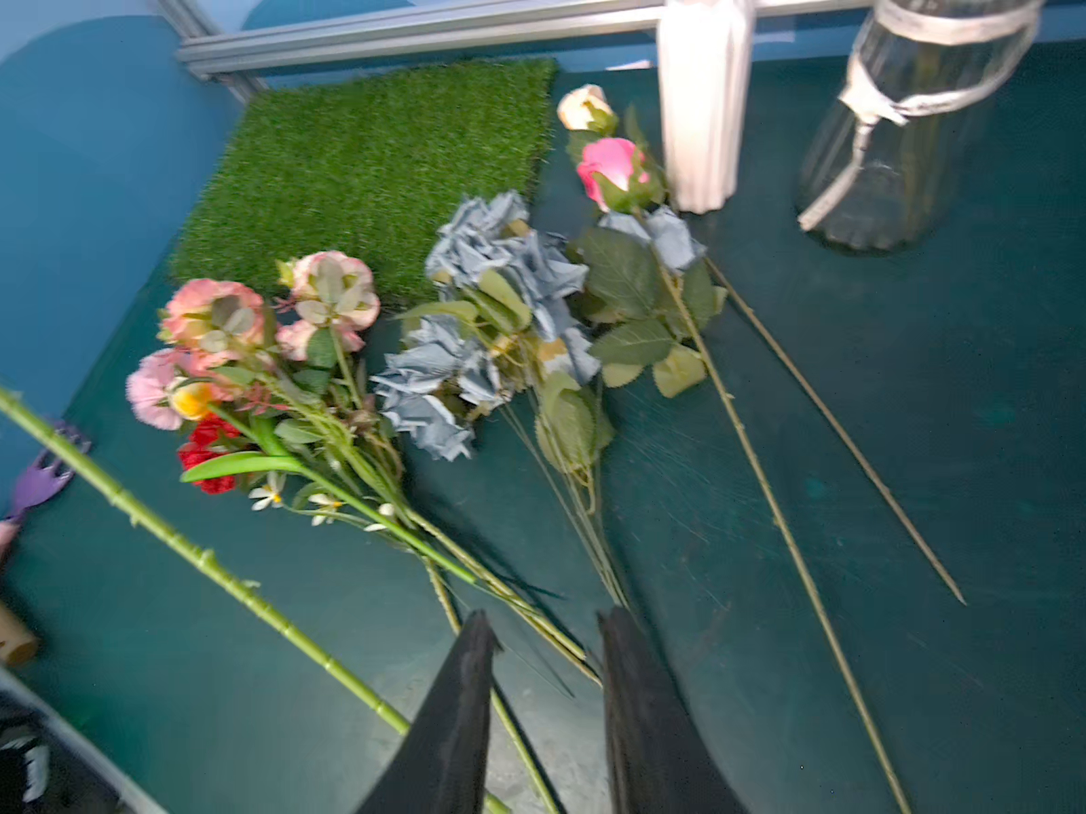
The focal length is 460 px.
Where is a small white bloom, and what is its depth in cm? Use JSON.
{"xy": [585, 97], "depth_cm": 43.8}
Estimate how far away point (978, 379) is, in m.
0.296
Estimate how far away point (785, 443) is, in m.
0.314
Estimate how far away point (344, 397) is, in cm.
40.6
